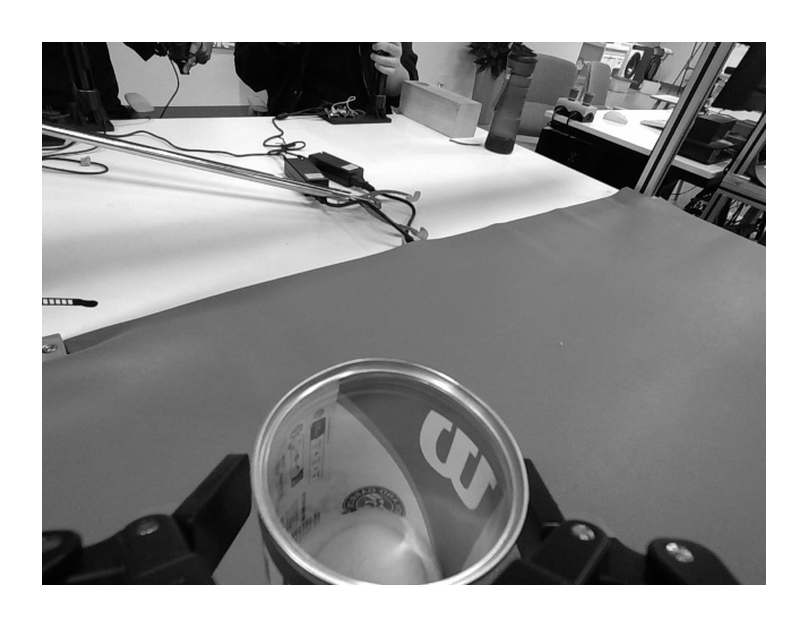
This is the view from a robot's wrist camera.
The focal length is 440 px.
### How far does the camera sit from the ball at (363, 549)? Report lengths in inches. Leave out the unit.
6.5

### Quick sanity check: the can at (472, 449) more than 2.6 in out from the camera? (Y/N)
Y

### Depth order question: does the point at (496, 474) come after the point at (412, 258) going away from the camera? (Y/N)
N

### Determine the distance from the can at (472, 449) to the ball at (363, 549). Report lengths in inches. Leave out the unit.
2.3

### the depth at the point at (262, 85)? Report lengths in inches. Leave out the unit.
47.2

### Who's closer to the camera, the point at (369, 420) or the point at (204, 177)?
point at (369, 420)

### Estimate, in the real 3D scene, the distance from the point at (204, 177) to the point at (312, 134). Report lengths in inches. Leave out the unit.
14.0

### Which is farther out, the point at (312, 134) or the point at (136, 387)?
point at (312, 134)

